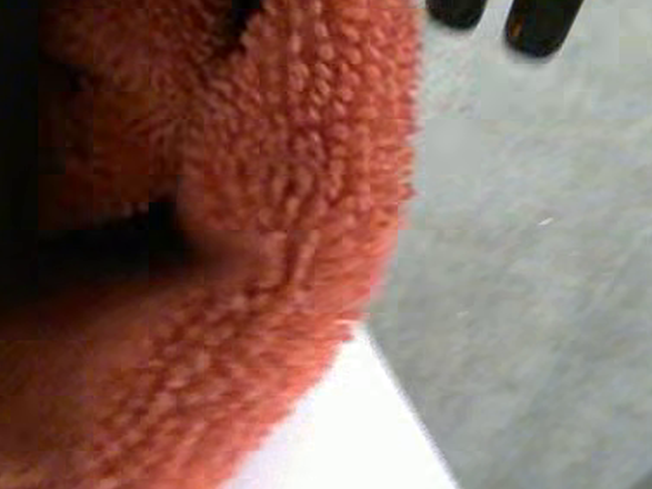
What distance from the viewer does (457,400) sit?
796mm

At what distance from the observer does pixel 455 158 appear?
633mm

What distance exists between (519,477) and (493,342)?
25.6 centimetres

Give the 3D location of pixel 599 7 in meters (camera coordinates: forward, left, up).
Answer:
(0.604, -0.236, 0.207)

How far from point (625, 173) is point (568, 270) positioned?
0.114 meters

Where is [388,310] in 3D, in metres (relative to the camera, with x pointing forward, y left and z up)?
(0.700, -0.061, -0.065)

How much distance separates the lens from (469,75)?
595mm

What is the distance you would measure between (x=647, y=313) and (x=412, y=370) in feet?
0.951

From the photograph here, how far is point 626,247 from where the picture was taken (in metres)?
0.760

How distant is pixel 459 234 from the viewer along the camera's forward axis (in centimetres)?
67.6

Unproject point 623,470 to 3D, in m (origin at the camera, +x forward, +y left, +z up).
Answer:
(0.993, -0.401, -0.306)

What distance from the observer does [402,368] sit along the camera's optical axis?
0.742 metres

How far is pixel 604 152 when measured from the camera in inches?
27.05

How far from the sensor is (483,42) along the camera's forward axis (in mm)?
584

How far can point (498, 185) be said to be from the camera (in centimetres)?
66.5

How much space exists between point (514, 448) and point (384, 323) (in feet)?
0.984

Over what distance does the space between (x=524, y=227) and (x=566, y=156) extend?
0.079 meters
